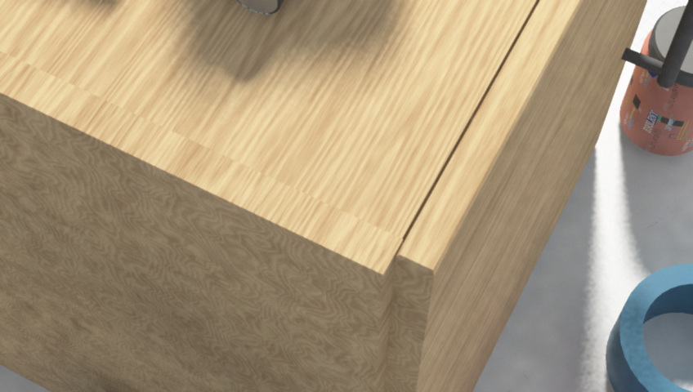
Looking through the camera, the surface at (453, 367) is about 61.3 centimeters away.
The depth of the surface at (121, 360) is 65.9 centimeters.
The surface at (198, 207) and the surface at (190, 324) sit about 13.0 centimeters from each other.
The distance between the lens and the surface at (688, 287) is 81.3 centimeters.
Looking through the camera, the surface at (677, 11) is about 84.3 centimeters away.
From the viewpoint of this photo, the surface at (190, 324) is 54.5 centimeters away.
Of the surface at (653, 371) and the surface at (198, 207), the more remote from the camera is the surface at (653, 371).
